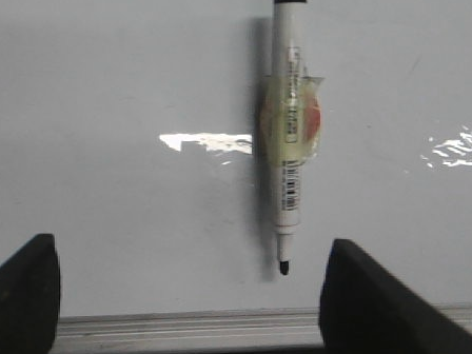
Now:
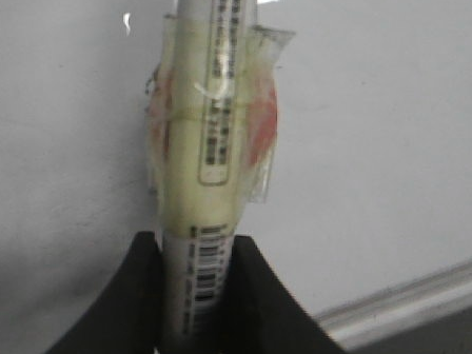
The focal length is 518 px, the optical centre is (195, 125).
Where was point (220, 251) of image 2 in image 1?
moved
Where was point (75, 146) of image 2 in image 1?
[238, 132]
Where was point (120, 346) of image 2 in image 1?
on the gripper
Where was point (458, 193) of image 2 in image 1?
[457, 240]
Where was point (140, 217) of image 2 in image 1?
[260, 187]
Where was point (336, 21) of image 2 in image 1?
[401, 106]
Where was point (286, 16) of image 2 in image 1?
[373, 94]
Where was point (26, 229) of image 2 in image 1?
[196, 172]
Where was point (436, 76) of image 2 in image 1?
[454, 157]
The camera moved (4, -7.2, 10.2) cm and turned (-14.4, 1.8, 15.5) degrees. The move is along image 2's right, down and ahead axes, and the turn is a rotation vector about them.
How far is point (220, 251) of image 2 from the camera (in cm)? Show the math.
Match in image 1: it moved, so can't triangulate
Estimated depth ≈ 10.3 cm
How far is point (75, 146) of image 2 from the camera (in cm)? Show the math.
Match in image 1: (238, 132)
Lens distortion: small
Corrected for the turn = (238, 132) rotated by (14.4, -1.8, -15.5) degrees = (205, -9)
Parallax in y = -9 − 146 = -155 px
Pixels from centre = -9 − 125 = -134 px
Depth = (focal length × move down − pixels from centre × move ahead) / parallax = (518 × (-7.2) − (-134) × 10.2) / (-155) = (-3729.6 − (-1366.8)) / (-155) = -2362.8 / (-155) = 15.2 cm
